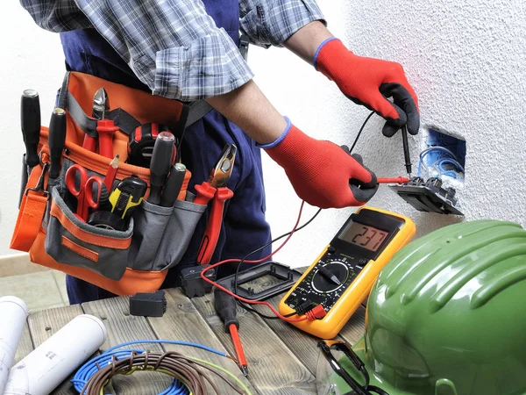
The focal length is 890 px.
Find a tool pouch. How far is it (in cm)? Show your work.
Position in the image: (84, 239)
Opposite edges: (100, 79), (110, 291)
Apparent span = sqrt((110 - 100)**2 + (291 - 79)**2) = 212 px
Physical span ~ 28.4 cm
Distance = focal length * physical span / apparent span = 890 * 28.4 / 212 = 119.2 cm
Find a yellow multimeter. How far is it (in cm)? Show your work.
Position in the image: (348, 269)
Opposite edges: (297, 326), (395, 214)
Apparent span = sqrt((395 - 297)**2 + (326 - 214)**2) = 149 px
Physical span ~ 18.7 cm
Distance = focal length * physical span / apparent span = 890 * 18.7 / 149 = 111.7 cm
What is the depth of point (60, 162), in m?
1.166
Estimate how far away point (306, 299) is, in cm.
111.3
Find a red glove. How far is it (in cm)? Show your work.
Position in the image: (322, 170)
Opposite edges: (259, 146), (370, 197)
Apparent span = sqrt((370 - 259)**2 + (197 - 146)**2) = 122 px
Physical span ~ 16.0 cm
Distance = focal length * physical span / apparent span = 890 * 16.0 / 122 = 116.7 cm
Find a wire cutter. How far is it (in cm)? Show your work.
Position in the image: (218, 200)
Opposite edges: (203, 264), (227, 144)
Apparent span = sqrt((227 - 203)**2 + (264 - 144)**2) = 122 px
Physical span ~ 16.8 cm
Distance = focal length * physical span / apparent span = 890 * 16.8 / 122 = 122.6 cm
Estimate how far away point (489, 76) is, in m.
1.108
